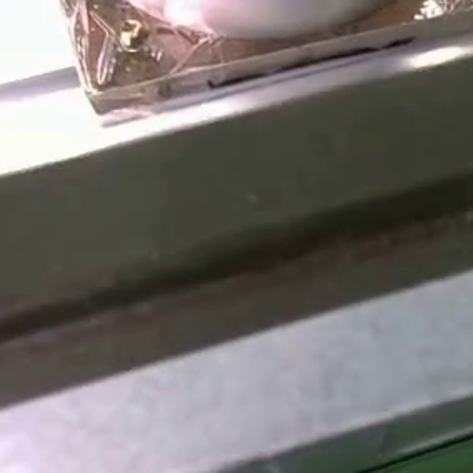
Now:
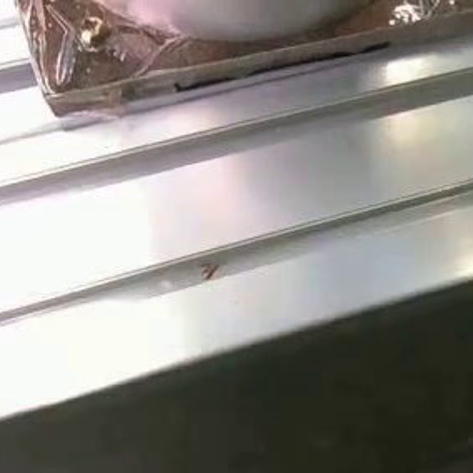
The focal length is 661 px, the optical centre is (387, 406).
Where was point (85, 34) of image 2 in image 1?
[125, 35]
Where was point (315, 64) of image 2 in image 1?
[341, 59]
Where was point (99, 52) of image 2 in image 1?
[137, 52]
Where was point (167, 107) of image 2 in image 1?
[201, 103]
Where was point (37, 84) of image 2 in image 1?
[80, 84]
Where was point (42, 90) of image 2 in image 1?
[85, 90]
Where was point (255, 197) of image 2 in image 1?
hidden
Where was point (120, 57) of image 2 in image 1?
[157, 56]
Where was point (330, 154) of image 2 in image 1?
hidden
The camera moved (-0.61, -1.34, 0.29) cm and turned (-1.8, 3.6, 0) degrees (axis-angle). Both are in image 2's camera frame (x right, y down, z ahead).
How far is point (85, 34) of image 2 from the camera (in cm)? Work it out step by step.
Same point in image 1: (125, 35)
Lens distortion: too large to triangulate
Depth by eye ≈ 20.6 cm
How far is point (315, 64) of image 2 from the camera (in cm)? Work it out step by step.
Same point in image 1: (341, 59)
Lens distortion: small
Without the rotation = (341, 59) rotated by (1.8, -3.6, 0) degrees = (298, 30)
Disparity in y = 30 - 64 = -34 px
Pixels from centre = 30 - 406 = -376 px
Depth = (focal length · move down - pixels from centre · move ahead) / disparity = (661 · (-1.34) - (-376) · 0.29) / (-34) = (-885.74 - (-109.04)) / (-34) = -776.7 / (-34) = 22.8 cm
